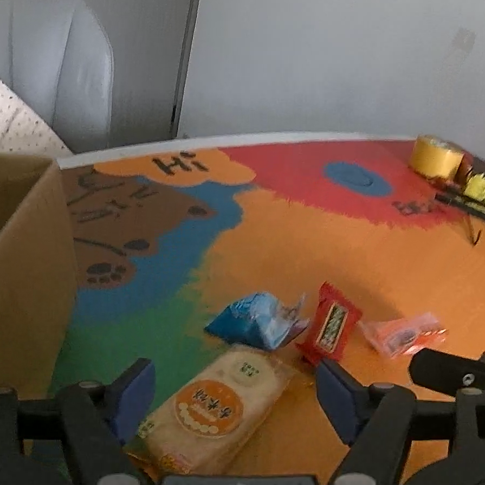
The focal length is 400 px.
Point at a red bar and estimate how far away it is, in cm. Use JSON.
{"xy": [331, 331], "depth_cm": 23.9}
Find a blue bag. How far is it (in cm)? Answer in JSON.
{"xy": [258, 320], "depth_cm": 21.8}
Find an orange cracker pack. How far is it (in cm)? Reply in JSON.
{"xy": [220, 407], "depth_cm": 17.8}
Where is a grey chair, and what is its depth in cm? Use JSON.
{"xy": [25, 71], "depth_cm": 76.0}
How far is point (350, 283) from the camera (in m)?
0.31
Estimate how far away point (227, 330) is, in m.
0.23
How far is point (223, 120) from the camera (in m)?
1.69
